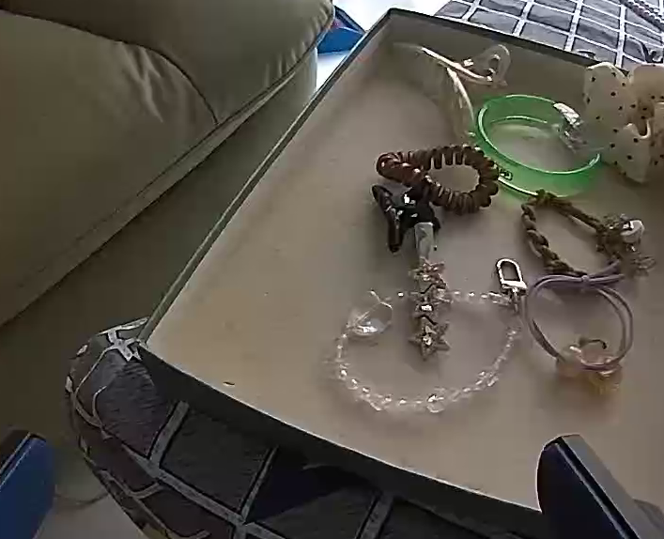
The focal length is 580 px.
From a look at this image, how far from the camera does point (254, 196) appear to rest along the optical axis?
0.25 meters

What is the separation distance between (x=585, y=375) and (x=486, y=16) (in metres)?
0.33

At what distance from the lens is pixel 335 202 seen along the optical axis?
0.28m

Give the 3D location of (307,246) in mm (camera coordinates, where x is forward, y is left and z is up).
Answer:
(263, 11, 10)

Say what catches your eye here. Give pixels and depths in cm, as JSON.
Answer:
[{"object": "tray", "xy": [269, 286], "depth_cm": 24.8}]

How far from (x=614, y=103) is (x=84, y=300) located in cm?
47.8

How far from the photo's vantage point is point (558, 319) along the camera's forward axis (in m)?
0.24

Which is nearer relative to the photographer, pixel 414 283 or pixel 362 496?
pixel 362 496

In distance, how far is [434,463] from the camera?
20.3 cm

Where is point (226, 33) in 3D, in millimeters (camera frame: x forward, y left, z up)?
(543, 103, 238)

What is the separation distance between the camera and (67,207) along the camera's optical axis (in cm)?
46.9

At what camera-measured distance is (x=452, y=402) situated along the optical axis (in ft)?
0.71

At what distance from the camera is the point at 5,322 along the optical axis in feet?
1.54

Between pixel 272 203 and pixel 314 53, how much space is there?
0.43 meters

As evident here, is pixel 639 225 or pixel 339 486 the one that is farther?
pixel 639 225

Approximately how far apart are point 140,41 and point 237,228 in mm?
397

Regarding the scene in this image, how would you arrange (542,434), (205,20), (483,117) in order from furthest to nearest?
(205,20) → (483,117) → (542,434)

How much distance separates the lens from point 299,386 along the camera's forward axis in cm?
22.1
